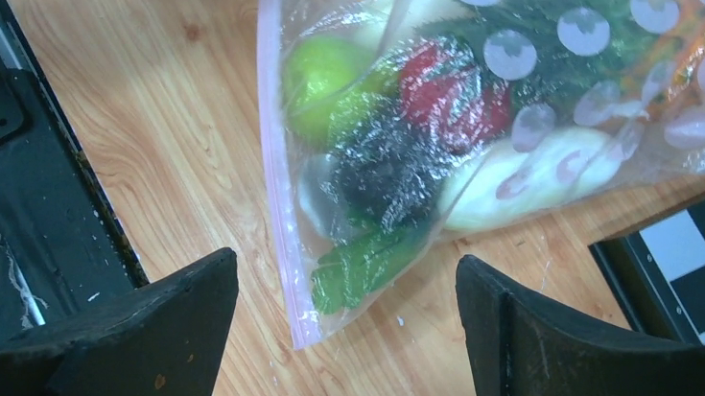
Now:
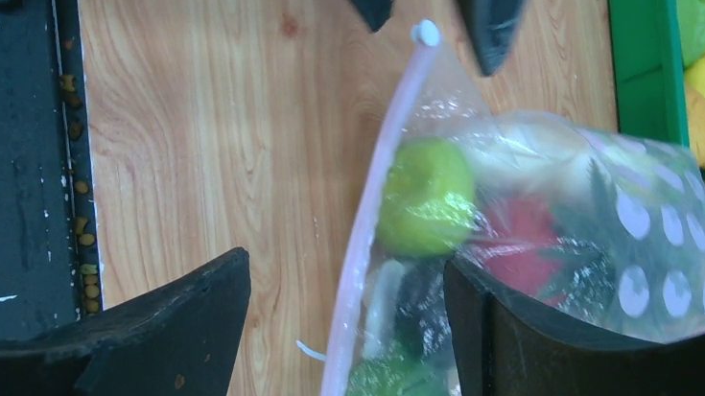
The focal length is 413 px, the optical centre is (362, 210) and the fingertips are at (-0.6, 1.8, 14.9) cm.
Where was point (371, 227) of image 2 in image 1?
[281, 135]
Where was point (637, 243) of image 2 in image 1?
[493, 9]
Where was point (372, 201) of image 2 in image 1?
[274, 116]
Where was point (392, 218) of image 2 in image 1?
[294, 119]
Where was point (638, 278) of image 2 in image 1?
[512, 41]
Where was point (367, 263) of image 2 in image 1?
[286, 164]
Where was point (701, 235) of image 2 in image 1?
out of view
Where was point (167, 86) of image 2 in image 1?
[130, 123]
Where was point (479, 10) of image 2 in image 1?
out of view
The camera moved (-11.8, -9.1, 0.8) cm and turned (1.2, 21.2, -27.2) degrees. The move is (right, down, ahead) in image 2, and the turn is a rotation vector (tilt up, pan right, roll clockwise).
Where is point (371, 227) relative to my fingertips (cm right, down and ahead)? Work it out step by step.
In image 1: (281, 135)
Lens distortion: small
With the camera's turn undone = (281, 135) rotated by (-1.2, -21.2, 27.2) degrees = (159, 63)
Disparity in x = 159 − 371 = -212 px
Pixels from centre = 159 − 362 = -203 px
Depth = (focal length × move right − pixels from centre × move ahead) / disparity = (413 × (-11.8) − (-203) × 0.8) / (-212) = (-4873.4 − (-162.4)) / (-212) = -4711 / (-212) = 22.2 cm
Right of the camera = (x − centre x) × depth / focal length = (371 − 362) × 22.2 / 413 = 0.5 cm
Down from the camera = (y − centre y) × depth / focal length = (227 − 210) × 22.2 / 413 = 0.9 cm
From the fingertips = (right, down, depth) − fingertips = (0.5, 0.9, 22.2) − (-0.6, 1.8, 14.9) = (1.1, -0.9, 7.3) cm
Would closing now pinch that exact spot? no
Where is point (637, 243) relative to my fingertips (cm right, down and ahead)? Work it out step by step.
In image 1: (493, 9)
Lens distortion: small
With the camera's turn undone = (493, 9) rotated by (-1.2, -21.2, 27.2) degrees = (409, 76)
Disparity in x = 409 − 637 = -228 px
Pixels from centre = 409 − 362 = 47 px
Depth = (focal length × move right − pixels from centre × move ahead) / disparity = (413 × (-11.8) − 47 × 0.8) / (-228) = (-4873.4 − 37.6) / (-228) = -4911 / (-228) = 21.5 cm
Right of the camera ≈ 14.5 cm
Down from the camera ≈ 1.7 cm
From the fingertips = (right, down, depth) − fingertips = (14.5, 1.7, 21.5) − (-0.6, 1.8, 14.9) = (15.1, -0.1, 6.6) cm
Would closing now pinch that exact spot? no
